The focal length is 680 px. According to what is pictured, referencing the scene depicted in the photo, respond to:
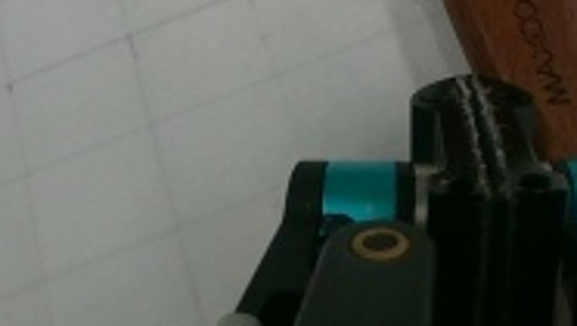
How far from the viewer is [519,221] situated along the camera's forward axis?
7.0 cm

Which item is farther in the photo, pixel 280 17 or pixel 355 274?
pixel 280 17

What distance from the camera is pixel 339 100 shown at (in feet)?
0.388

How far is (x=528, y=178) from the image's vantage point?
7.2 centimetres

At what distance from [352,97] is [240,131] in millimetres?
20

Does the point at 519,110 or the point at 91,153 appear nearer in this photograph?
the point at 519,110

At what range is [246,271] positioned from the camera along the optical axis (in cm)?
11.4

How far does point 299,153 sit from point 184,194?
21 mm

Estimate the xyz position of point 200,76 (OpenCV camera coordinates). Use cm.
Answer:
(-1.6, -1.6, 12.6)

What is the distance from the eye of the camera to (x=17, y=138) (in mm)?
132

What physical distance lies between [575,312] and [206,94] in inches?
3.08

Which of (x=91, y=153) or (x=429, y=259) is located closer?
(x=429, y=259)

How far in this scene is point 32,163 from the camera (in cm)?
13.0

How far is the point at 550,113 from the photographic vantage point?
0.289ft

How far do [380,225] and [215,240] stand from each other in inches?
1.97

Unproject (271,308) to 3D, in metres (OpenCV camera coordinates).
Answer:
(-0.001, 0.015, 0.073)

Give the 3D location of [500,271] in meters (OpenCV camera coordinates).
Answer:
(0.023, 0.012, 0.072)

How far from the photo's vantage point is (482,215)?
2.79 inches

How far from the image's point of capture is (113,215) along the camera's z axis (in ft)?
0.403

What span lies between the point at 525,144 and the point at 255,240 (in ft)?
0.173

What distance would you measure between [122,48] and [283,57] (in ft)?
0.104
